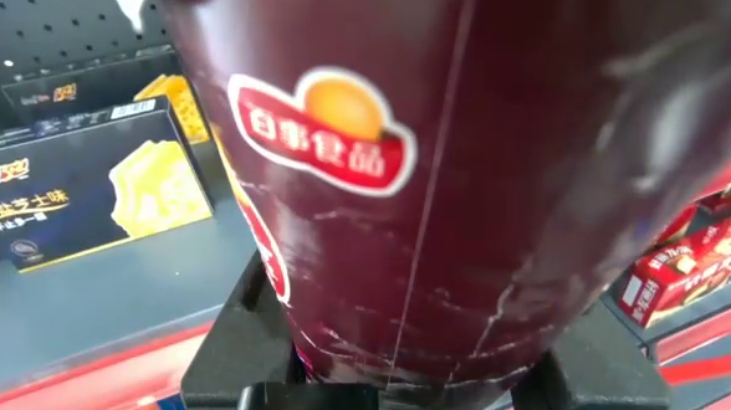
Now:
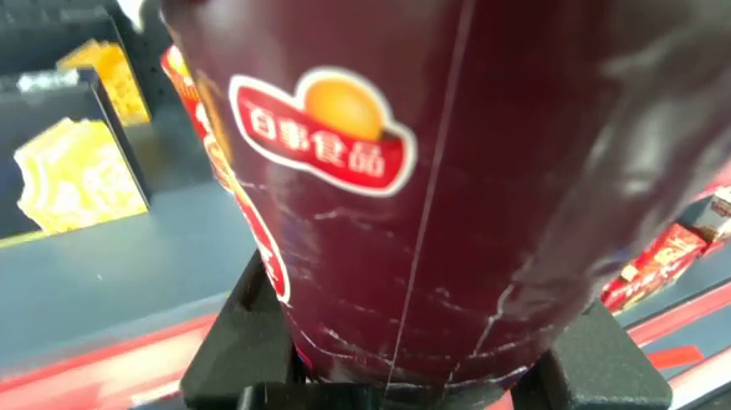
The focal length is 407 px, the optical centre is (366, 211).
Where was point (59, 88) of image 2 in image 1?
[142, 114]
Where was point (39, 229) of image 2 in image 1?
[126, 235]
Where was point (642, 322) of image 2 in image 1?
[705, 318]
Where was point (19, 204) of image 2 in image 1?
[112, 215]
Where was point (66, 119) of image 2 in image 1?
[148, 141]
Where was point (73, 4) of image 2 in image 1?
[146, 44]
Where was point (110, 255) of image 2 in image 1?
[184, 255]
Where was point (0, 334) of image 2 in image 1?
[103, 321]
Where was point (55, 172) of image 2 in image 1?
[139, 186]
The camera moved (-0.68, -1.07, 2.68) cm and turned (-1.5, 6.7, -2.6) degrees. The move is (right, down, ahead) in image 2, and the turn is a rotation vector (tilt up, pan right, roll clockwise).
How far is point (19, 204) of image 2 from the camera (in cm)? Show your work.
In image 1: (112, 215)
Lens distortion: small
Corrected for the turn = (112, 215) rotated by (1.5, -6.7, 2.6) degrees = (41, 191)
Parallax in x = 41 - 19 = 22 px
Pixels from centre = 41 - 366 = -325 px
Depth = (focal length · move right - pixels from centre · move ahead) / parallax = (407 · (-0.68) - (-325) · 2.68) / 22 = (-276.76 - (-871)) / 22 = 594.24 / 22 = 27.0 cm
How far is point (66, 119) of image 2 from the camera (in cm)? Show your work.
In image 1: (148, 141)
Lens distortion: small
Corrected for the turn = (148, 141) rotated by (1.5, -6.7, 2.6) degrees = (85, 113)
Parallax in x = 85 - 66 = 19 px
Pixels from centre = 85 - 366 = -281 px
Depth = (focal length · move right - pixels from centre · move ahead) / parallax = (407 · (-0.68) - (-281) · 2.68) / 19 = (-276.76 - (-753.08)) / 19 = 476.32 / 19 = 25.1 cm
